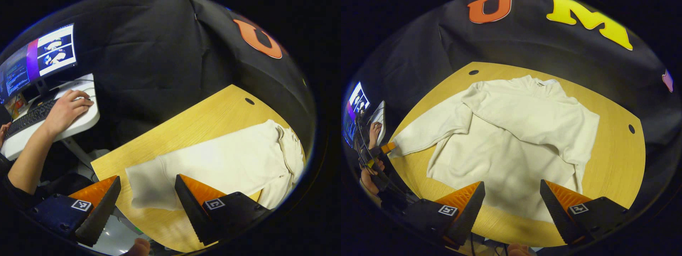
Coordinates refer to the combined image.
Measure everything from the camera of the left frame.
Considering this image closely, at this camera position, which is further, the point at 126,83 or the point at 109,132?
the point at 109,132

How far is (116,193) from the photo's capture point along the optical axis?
0.104 metres

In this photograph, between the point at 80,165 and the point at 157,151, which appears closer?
the point at 157,151

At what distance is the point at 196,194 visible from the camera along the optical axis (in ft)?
0.307

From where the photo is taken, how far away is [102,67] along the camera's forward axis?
473 millimetres

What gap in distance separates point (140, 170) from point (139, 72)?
1.999 ft

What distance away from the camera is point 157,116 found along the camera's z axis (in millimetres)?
892

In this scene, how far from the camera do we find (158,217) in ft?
0.385

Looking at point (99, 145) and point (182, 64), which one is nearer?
point (182, 64)

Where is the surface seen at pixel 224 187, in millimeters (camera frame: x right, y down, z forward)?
(101, 116, 159)

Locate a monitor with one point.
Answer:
[36, 60]

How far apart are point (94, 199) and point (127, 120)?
0.908m

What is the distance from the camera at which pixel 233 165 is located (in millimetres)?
193

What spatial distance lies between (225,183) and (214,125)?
159 mm

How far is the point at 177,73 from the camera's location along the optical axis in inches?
24.23

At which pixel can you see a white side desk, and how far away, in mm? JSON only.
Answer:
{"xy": [82, 121], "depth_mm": 212}

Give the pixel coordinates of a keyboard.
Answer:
(29,117)

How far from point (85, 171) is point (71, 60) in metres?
0.986

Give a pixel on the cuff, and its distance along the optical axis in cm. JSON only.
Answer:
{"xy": [149, 188], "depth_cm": 14.6}

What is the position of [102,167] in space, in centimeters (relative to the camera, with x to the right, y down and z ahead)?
(-11.1, 7.6, 15.6)

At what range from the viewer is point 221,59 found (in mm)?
515
